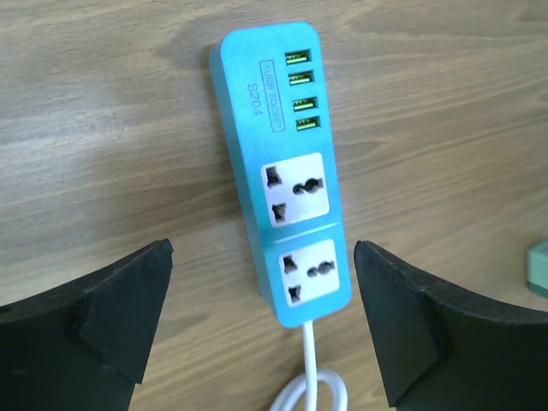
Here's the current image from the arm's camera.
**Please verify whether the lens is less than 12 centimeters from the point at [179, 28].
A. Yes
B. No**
B

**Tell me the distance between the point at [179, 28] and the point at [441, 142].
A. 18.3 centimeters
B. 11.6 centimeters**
A

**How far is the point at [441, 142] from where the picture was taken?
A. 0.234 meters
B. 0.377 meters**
A

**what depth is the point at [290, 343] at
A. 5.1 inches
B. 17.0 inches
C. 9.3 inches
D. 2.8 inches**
C

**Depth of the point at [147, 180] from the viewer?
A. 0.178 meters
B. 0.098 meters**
A

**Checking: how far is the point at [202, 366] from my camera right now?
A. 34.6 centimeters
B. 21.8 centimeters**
B

